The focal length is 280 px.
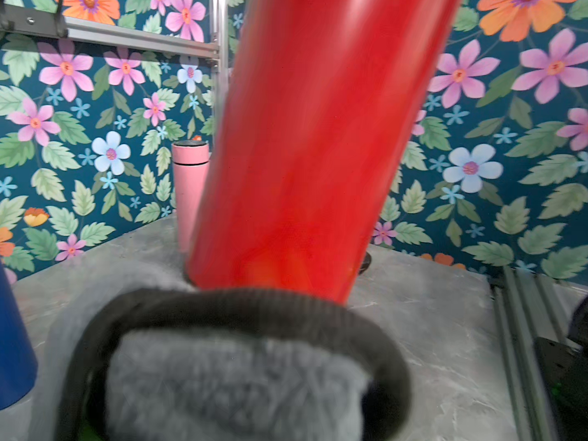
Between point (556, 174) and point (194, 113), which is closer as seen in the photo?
point (556, 174)

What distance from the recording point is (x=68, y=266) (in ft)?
1.550

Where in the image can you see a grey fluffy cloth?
(231, 391)

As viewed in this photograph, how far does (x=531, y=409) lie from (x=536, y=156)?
0.397 metres

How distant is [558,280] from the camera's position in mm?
618

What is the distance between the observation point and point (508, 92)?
1.846ft

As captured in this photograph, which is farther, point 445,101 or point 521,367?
point 445,101

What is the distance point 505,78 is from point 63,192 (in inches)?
32.98

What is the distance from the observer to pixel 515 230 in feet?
2.026

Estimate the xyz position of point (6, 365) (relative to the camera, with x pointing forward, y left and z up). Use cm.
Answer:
(23.4, 29.7, -14.2)

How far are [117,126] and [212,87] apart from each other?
32.9cm

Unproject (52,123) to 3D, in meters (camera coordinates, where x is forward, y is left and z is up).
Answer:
(0.435, 0.445, 0.169)

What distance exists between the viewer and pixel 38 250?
45.4cm

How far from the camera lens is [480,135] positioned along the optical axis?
0.596m

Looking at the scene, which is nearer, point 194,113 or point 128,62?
point 128,62

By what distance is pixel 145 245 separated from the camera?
0.572 metres

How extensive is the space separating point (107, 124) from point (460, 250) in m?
0.794

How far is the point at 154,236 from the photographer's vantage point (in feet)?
2.001
